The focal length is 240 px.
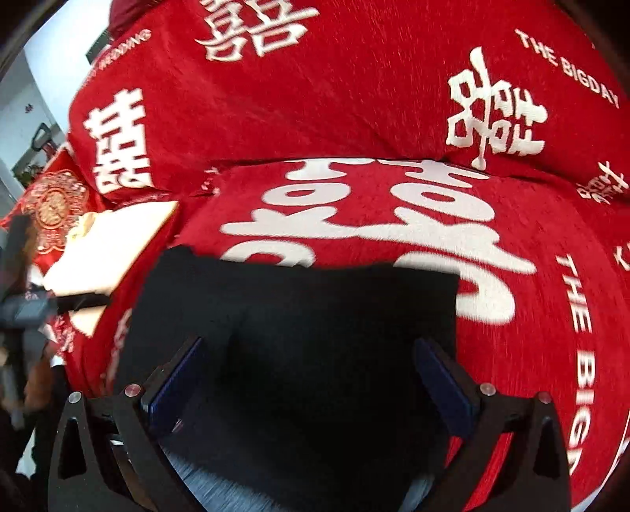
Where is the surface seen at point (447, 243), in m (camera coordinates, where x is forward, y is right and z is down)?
(0.219, 0.142, -0.027)

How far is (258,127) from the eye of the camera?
1.190 feet

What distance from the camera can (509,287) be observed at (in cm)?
16.7

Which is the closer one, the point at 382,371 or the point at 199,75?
the point at 382,371

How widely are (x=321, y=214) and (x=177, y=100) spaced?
422 mm

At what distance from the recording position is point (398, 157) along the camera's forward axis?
0.355m

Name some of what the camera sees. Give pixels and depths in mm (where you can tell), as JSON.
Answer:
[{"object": "gold-embroidered red cushion", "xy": [55, 209]}, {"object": "pants", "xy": [315, 335]}, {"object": "white panel", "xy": [114, 244], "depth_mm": 429}]

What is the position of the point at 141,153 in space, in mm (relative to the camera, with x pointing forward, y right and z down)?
(457, -431, -297)

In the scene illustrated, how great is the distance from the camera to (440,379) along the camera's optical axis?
80 millimetres

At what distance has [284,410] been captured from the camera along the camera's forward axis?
4.84 inches

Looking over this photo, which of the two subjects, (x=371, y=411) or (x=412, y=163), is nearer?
(x=371, y=411)

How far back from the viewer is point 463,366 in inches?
5.66

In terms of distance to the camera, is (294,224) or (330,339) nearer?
(330,339)

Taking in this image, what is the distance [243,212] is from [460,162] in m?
0.362

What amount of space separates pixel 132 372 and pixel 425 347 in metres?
0.220

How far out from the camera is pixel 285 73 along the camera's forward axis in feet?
0.948

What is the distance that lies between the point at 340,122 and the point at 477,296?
0.306 m

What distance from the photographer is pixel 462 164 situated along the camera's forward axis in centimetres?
31.2
